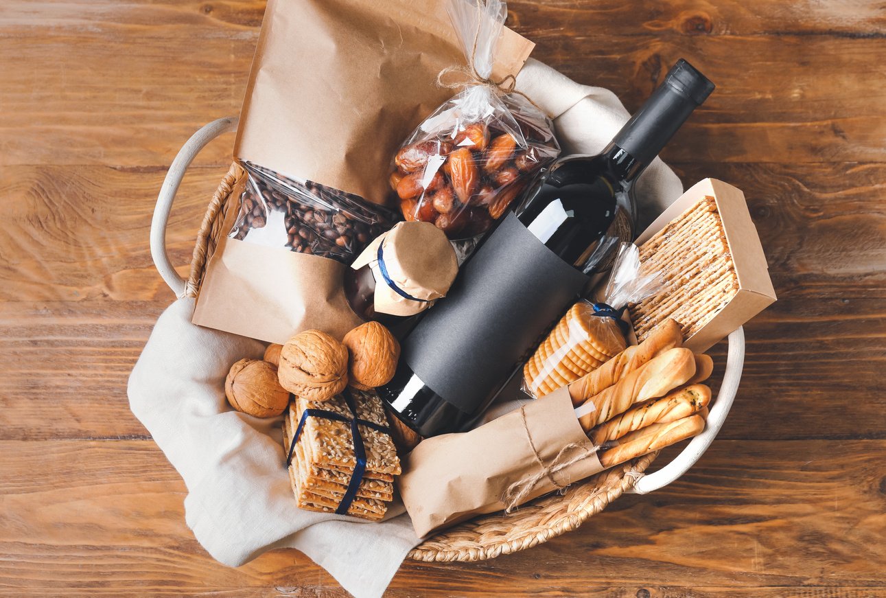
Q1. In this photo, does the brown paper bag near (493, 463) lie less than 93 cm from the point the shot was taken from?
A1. Yes

